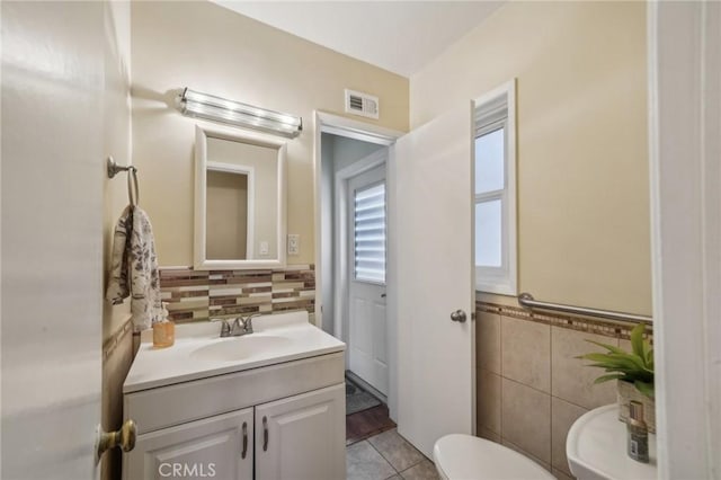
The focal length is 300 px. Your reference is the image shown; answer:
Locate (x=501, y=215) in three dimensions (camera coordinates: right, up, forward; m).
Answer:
(0.81, 0.14, 1.69)

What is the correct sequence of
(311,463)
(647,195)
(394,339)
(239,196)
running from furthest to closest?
1. (394,339)
2. (239,196)
3. (311,463)
4. (647,195)

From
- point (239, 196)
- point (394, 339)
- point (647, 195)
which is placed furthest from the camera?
point (394, 339)

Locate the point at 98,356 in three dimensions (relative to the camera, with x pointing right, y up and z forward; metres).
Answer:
(-0.47, -0.21, 0.53)

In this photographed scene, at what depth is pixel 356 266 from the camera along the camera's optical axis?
2855 millimetres

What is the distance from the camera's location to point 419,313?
6.07ft

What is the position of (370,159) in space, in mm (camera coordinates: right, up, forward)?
(80, 672, 2465)

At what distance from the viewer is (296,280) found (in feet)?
5.71

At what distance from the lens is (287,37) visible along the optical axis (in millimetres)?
1755

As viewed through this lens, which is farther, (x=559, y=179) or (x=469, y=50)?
(x=469, y=50)

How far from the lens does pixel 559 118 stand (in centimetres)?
132

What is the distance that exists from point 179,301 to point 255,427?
2.30 ft

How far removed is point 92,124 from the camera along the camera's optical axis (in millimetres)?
469

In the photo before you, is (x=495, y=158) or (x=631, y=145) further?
(x=495, y=158)

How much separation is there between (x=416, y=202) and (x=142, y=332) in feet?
5.28

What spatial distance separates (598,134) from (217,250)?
5.91 feet

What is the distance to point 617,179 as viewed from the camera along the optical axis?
1.13m

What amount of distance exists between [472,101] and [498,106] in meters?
0.21

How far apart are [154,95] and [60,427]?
1575 millimetres

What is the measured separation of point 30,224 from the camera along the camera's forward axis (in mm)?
257

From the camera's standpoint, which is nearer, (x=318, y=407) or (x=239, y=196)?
(x=318, y=407)

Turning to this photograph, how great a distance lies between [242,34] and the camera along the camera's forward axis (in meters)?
1.63

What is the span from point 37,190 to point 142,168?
1.35 metres
